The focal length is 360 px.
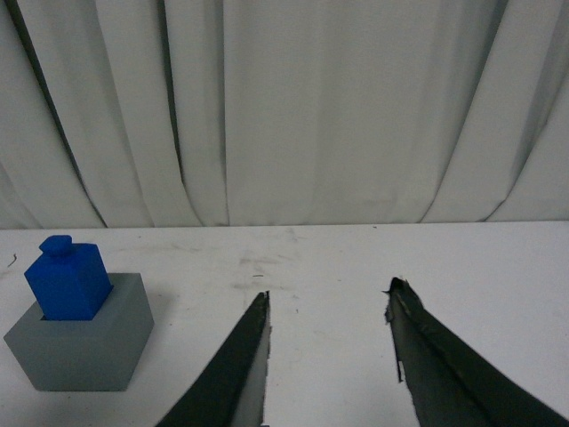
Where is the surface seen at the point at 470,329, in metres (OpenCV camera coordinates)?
(0.222, 0.134, 0.420)

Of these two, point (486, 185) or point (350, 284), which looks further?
point (486, 185)

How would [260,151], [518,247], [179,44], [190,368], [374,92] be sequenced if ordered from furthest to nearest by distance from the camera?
[518,247] > [260,151] > [374,92] > [179,44] > [190,368]

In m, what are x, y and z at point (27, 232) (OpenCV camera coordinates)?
(-0.450, 0.026, 0.612)

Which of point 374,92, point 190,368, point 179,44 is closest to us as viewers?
point 190,368

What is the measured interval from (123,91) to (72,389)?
351 mm

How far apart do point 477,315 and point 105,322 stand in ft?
1.39

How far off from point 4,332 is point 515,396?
0.53 metres

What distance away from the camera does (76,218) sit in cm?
60.2

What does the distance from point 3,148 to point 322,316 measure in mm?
512

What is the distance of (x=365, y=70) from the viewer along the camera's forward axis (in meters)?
0.46

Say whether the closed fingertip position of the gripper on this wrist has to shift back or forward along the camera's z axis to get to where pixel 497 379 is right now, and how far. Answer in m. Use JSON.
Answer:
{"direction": "back", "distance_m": 0.035}

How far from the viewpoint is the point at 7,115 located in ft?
1.56

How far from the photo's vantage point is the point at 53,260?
0.31 metres

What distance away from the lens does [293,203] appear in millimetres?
587

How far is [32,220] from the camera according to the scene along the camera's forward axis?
1.996 ft

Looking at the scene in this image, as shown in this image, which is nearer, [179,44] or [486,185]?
[179,44]

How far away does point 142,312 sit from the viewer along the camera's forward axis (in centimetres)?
39.2

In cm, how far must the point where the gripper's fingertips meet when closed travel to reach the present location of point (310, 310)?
36.1

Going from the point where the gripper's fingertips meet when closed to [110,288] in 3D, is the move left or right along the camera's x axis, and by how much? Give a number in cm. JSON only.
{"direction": "left", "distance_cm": 18.7}

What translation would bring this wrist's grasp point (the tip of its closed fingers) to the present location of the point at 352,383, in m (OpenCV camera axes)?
(0.061, 0.147, 0.258)

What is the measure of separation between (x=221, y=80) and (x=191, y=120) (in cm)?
6.8

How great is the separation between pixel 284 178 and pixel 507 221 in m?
0.41

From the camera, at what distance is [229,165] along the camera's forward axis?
0.53 m

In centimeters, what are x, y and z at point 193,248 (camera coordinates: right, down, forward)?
(-14.6, 4.9, 56.3)

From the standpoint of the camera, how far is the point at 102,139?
19.91 inches
